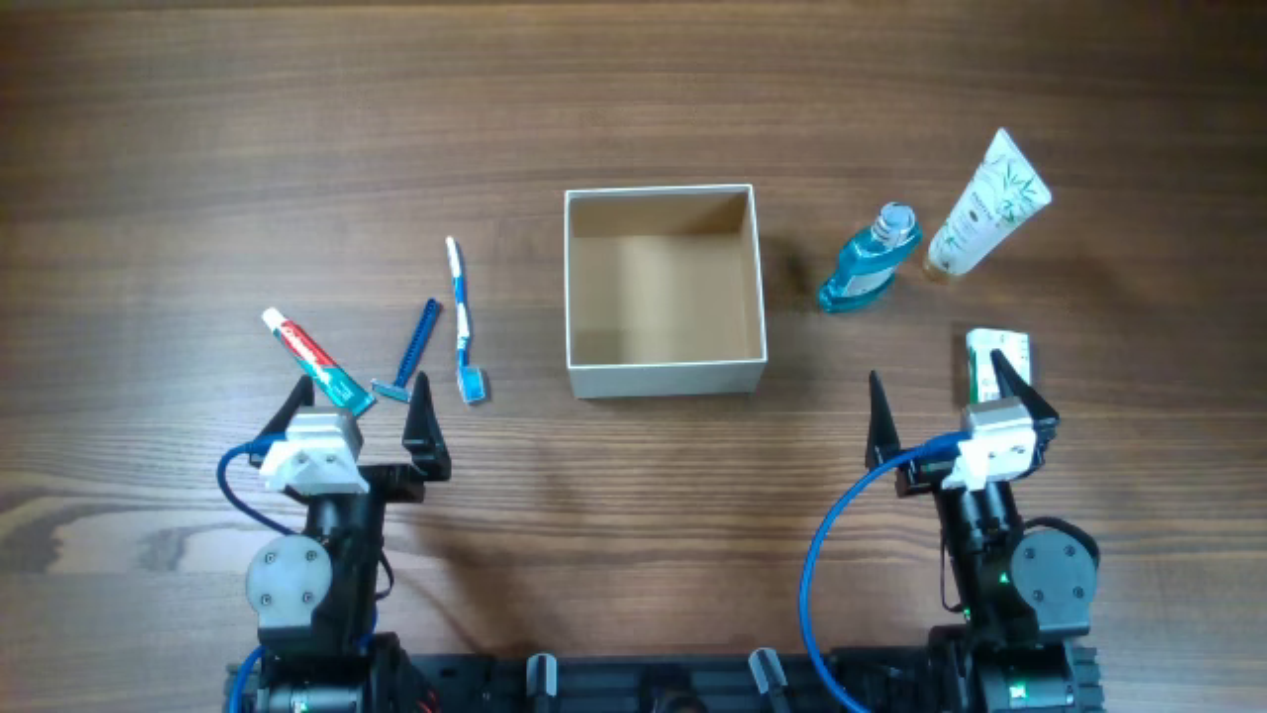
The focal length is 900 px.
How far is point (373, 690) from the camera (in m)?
0.635
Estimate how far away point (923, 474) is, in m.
0.682
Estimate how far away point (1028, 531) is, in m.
0.596
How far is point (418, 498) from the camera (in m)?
0.725
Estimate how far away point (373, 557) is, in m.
0.682
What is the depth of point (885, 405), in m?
0.716
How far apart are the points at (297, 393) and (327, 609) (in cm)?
20.4
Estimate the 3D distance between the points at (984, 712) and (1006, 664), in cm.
3.7
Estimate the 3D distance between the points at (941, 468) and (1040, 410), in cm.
8.9
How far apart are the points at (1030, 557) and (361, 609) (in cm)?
46.7
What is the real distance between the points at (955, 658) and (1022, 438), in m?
0.181
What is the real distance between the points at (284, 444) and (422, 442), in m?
0.118
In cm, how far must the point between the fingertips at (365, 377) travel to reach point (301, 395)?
5.2
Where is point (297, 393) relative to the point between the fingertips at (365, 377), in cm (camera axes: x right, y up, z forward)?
-5.0, -1.2, -1.7
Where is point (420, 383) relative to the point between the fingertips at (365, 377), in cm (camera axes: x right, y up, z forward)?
5.1, -0.4, -1.9
